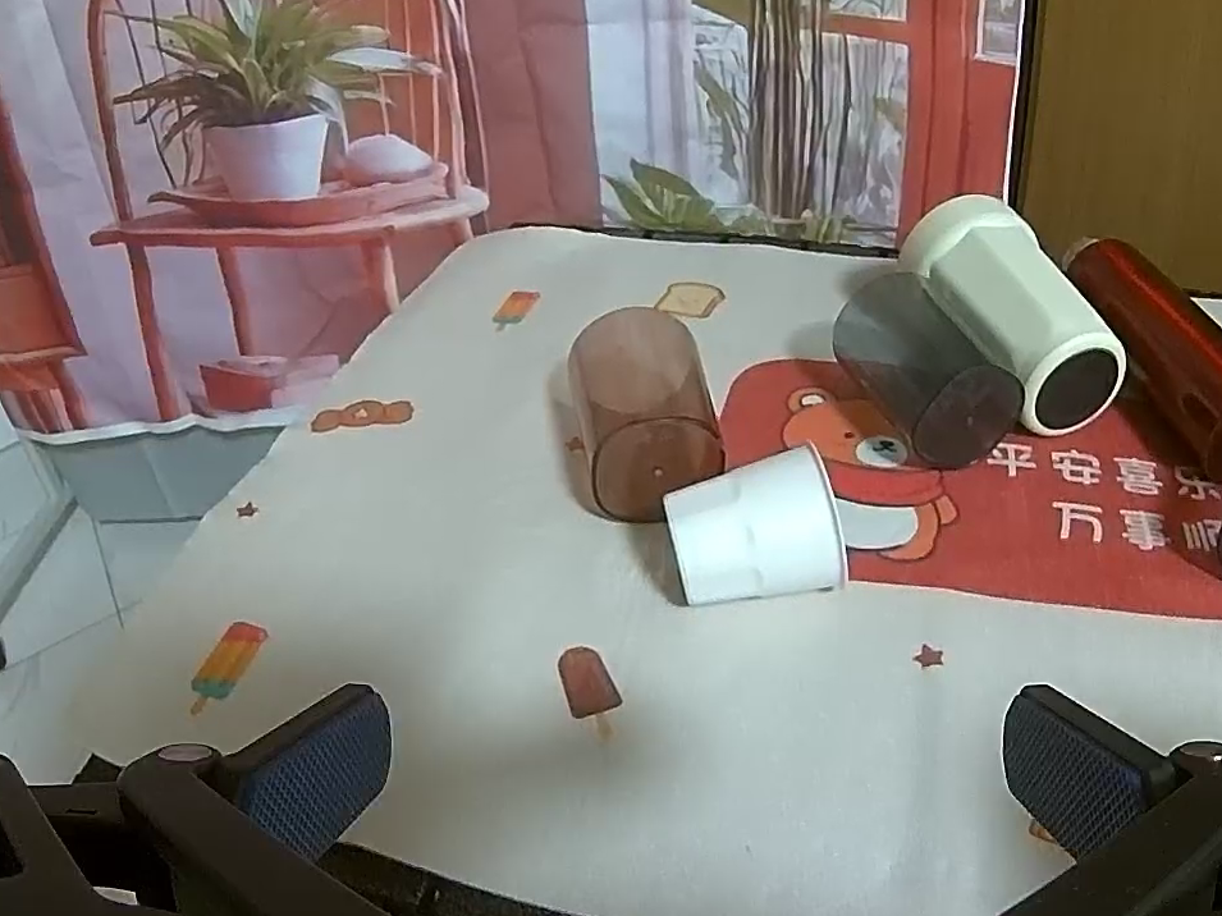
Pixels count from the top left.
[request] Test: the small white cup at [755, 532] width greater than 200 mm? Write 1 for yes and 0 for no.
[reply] 0
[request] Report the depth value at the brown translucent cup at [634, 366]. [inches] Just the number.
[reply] 17.5
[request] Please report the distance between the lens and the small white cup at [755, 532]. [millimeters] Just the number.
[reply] 377
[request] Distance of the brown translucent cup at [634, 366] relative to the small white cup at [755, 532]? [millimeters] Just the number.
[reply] 112
